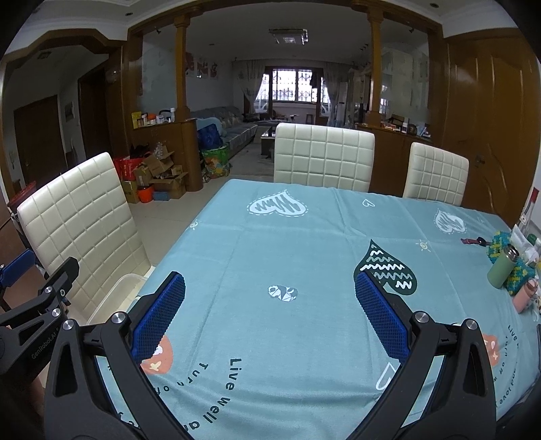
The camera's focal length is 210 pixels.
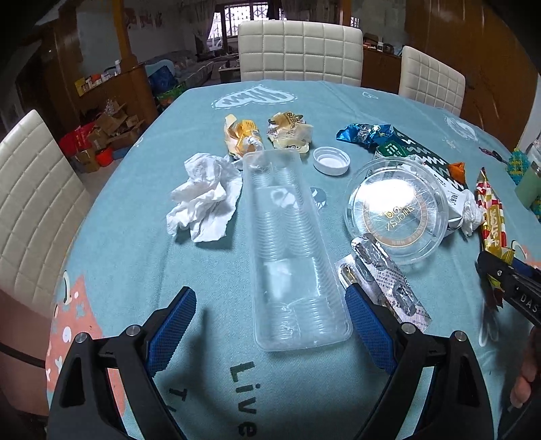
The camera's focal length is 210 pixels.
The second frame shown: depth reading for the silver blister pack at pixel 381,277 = 106mm.
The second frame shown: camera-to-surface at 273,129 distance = 240mm.
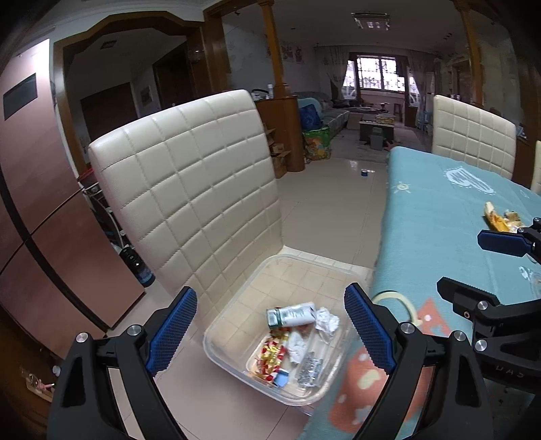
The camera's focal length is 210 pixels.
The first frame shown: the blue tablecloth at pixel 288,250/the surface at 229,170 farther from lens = The surface at 229,170.
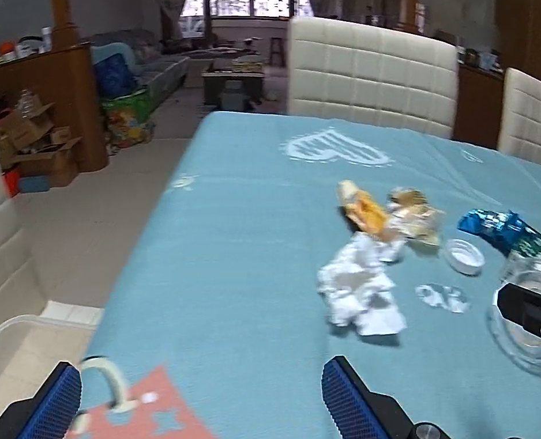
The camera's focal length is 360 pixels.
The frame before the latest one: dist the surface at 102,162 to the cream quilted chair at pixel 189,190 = 177mm.
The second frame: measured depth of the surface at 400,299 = 98mm.
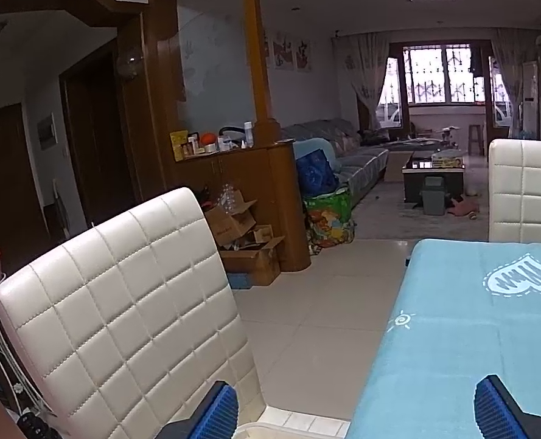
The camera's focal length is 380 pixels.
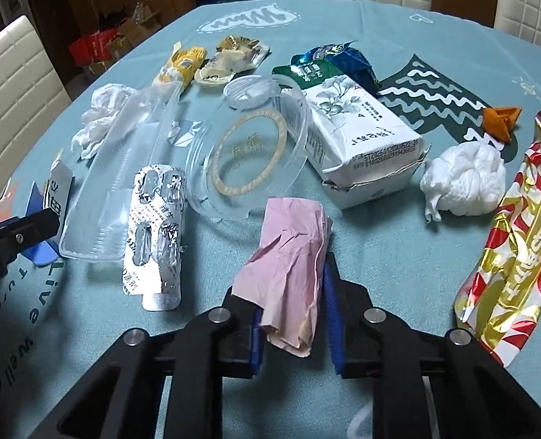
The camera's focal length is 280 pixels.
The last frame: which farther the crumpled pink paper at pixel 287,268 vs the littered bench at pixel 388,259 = The littered bench.
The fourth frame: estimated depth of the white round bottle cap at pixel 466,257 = 308mm.
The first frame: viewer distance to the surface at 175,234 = 1712mm.
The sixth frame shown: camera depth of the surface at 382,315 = 77mm.
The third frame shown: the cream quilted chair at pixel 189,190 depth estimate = 368mm.
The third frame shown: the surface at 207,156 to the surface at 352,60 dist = 5999mm.
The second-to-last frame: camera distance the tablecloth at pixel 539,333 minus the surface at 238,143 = -2193mm.
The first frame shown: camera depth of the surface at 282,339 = 267mm.
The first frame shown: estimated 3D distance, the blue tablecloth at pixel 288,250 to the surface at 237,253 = 107mm.
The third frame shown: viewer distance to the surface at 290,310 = 426mm.
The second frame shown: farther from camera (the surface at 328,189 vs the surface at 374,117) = The surface at 374,117.
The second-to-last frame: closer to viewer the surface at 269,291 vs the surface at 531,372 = The surface at 531,372.
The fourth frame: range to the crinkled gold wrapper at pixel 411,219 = 333mm.
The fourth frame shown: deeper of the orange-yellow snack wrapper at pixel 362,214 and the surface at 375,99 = The surface at 375,99.
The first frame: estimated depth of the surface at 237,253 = 427mm.
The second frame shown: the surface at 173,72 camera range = 1859mm.
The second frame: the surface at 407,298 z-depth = 98mm.
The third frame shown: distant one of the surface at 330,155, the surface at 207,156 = The surface at 330,155.
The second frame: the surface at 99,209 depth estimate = 190mm.
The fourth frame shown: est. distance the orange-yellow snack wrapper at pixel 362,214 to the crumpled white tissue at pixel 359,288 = 109mm.
